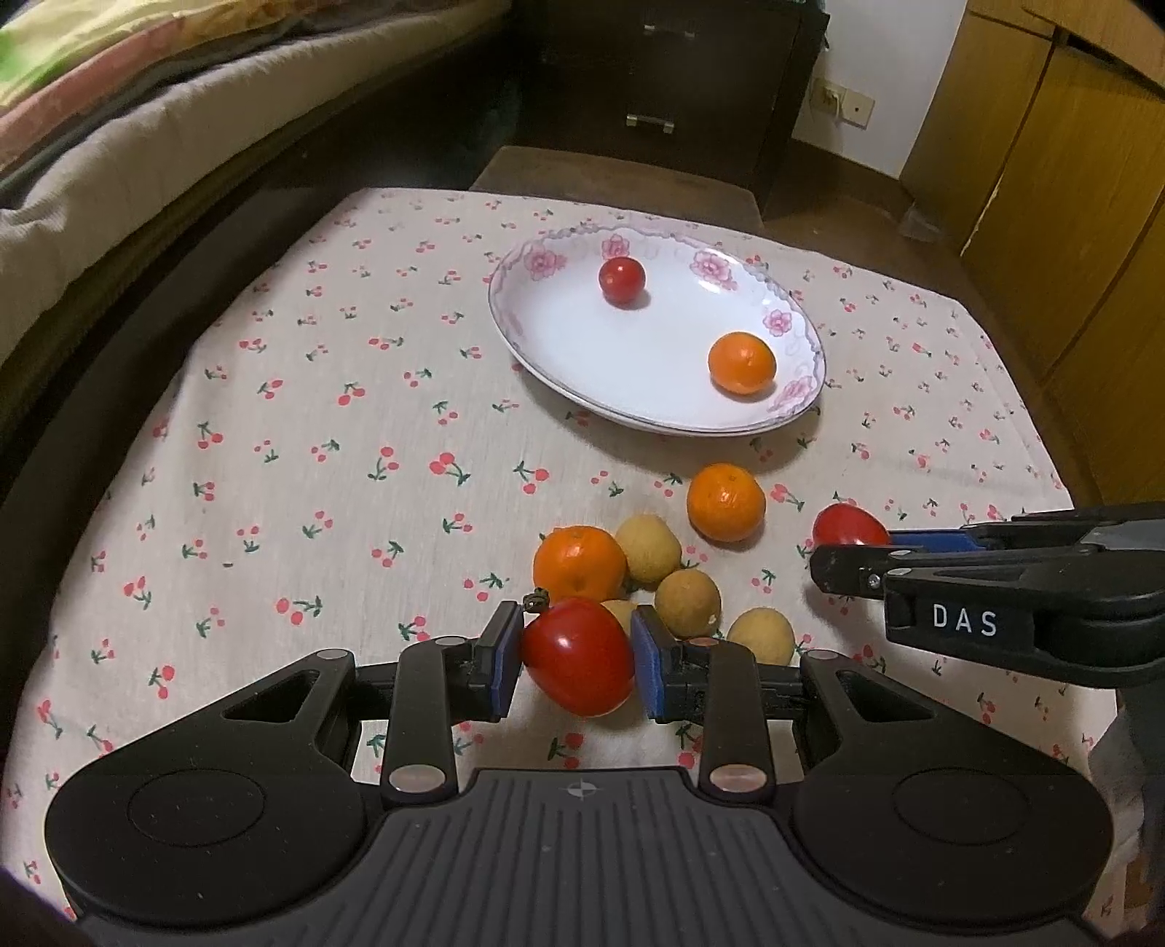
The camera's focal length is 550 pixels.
For the part of the cherry-print cloth near column 349, row 468 to be kept by the crop, which half of the frame should be trimmed off, right or left?
(A) right
(B) left
A
Would lifting the cherry-print cloth near column 349, row 468 straight up in the picture leave it on the right side of the image?
(A) yes
(B) no
B
